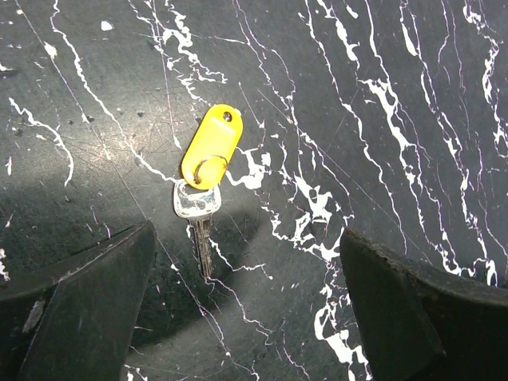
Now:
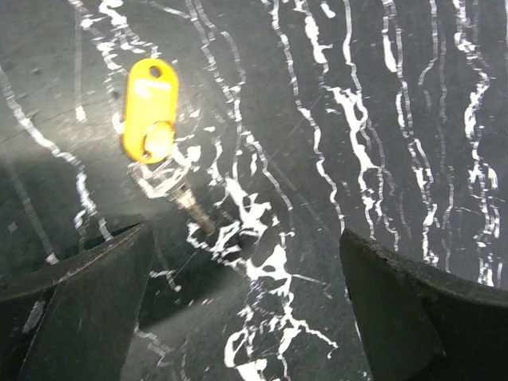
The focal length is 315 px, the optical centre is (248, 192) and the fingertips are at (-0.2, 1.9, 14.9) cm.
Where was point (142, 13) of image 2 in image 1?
[209, 48]
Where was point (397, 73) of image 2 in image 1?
[418, 56]
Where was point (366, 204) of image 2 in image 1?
[409, 180]
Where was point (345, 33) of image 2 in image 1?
[369, 29]
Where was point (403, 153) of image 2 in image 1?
[434, 128]
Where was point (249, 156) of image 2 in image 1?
[309, 154]
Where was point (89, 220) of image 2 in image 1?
[197, 229]
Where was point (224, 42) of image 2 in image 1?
[275, 58]
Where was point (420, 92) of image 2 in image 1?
[440, 69]
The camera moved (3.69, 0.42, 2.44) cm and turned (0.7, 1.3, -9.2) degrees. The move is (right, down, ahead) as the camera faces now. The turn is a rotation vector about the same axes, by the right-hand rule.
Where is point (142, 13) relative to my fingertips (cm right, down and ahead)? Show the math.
Match in image 1: (209, 48)
Lens distortion: small
Without the rotation = (209, 48) rotated by (-0.7, -1.3, 9.2) degrees = (225, 47)
Parallax in x = 225 - 142 = 83 px
Pixels from centre = 225 - 248 = -23 px
Depth = (focal length * move right - pixels from centre * move ahead) / parallax = (315 * 3.69 - (-23) * 2.44) / 83 = (1162.35 - (-56.12)) / 83 = 1218.47 / 83 = 14.7 cm
Right of the camera ~ -5.0 cm
Down from the camera ~ -8.5 cm
From the fingertips = (right, down, depth) - fingertips = (-5.0, -8.5, 14.7) - (-0.2, 1.9, 14.9) = (-4.8, -10.4, -0.2) cm
Would the fingertips close on that exact spot? no
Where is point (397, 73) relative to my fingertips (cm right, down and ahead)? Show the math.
Match in image 1: (418, 56)
Lens distortion: small
Without the rotation = (418, 56) rotated by (-0.7, -1.3, 9.2) degrees = (427, 90)
Parallax in x = 427 - 397 = 30 px
Pixels from centre = 427 - 248 = 179 px
Depth = (focal length * move right - pixels from centre * move ahead) / parallax = (315 * 3.69 - 179 * 2.44) / 30 = (1162.35 - 436.76) / 30 = 725.59 / 30 = 24.2 cm
Right of the camera = (x - centre x) * depth / focal length = (397 - 248) * 24.2 / 315 = 11.4 cm
Down from the camera = (y - centre y) * depth / focal length = (73 - 192) * 24.2 / 315 = -9.1 cm
From the fingertips = (right, down, depth) - fingertips = (11.4, -9.1, 24.2) - (-0.2, 1.9, 14.9) = (11.6, -11.0, 9.3) cm
Would the fingertips close on that exact spot? no
